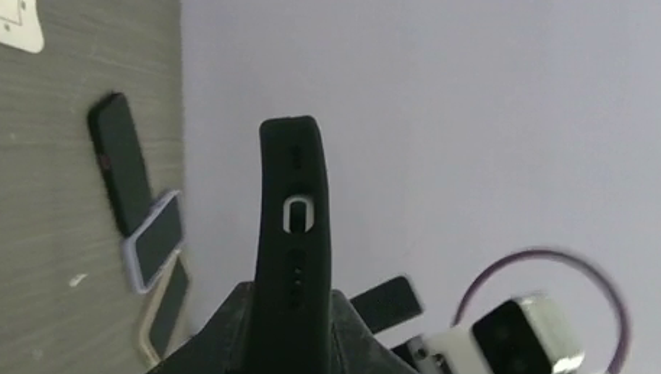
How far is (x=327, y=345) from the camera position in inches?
3.73

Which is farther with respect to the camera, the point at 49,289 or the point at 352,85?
the point at 352,85

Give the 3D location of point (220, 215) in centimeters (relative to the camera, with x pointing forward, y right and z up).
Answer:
(91.1, -16.3, -4.3)

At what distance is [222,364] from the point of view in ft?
0.29

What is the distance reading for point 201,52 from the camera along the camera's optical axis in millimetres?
897

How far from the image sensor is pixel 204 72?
2.949 feet

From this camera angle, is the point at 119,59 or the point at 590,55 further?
the point at 590,55

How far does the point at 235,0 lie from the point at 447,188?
397 millimetres

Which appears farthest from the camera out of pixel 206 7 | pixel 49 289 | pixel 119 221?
pixel 206 7

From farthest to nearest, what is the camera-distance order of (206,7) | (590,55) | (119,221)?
(206,7) > (590,55) > (119,221)

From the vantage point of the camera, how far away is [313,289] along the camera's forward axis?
0.10 meters

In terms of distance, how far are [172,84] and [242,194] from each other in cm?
18.3

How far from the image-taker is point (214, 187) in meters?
0.91

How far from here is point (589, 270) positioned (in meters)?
0.85

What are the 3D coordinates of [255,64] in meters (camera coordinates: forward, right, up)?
(0.889, -0.108, 0.174)

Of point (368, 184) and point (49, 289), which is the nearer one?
point (49, 289)

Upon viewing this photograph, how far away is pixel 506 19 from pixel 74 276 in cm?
62.2

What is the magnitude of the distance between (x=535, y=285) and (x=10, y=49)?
2.277 ft

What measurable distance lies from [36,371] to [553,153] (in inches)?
26.35

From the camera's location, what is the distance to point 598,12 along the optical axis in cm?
82.6

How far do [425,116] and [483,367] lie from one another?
1.873 ft

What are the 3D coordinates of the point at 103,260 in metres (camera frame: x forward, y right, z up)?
(0.656, -0.245, -0.079)

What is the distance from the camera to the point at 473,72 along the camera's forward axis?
0.85 metres
